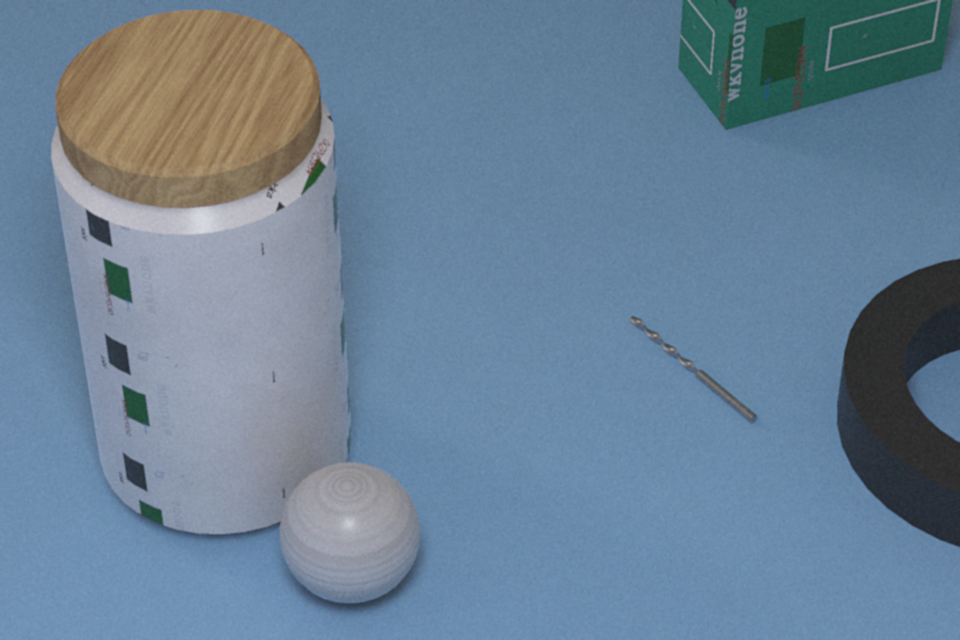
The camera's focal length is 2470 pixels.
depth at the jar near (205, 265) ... 696 millimeters
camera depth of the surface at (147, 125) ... 689 millimeters
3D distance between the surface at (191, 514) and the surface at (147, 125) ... 140 millimeters
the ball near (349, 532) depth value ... 733 millimeters
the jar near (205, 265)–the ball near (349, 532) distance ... 95 millimeters
